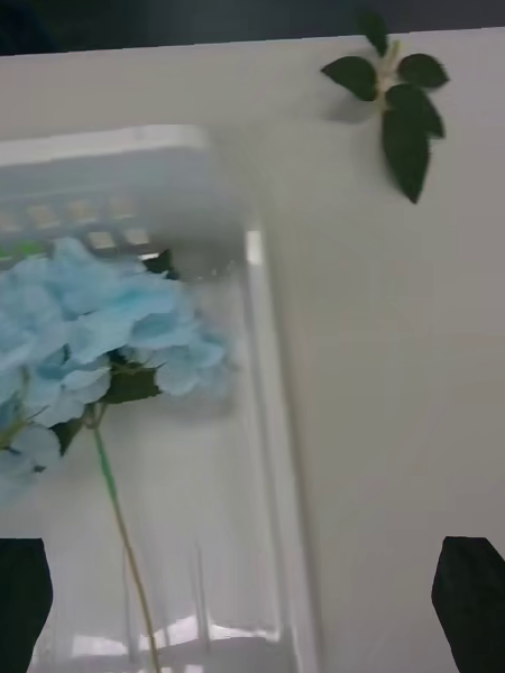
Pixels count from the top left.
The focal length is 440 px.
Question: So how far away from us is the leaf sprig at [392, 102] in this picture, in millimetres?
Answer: Around 355 mm.

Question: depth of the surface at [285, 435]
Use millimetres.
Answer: Around 285 mm.

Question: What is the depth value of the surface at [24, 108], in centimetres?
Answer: Around 35.9 cm.

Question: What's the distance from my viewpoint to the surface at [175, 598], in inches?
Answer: Around 11.6 in.

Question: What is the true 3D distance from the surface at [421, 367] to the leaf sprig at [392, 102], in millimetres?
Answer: Around 216 mm.

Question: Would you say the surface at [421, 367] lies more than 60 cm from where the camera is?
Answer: No.

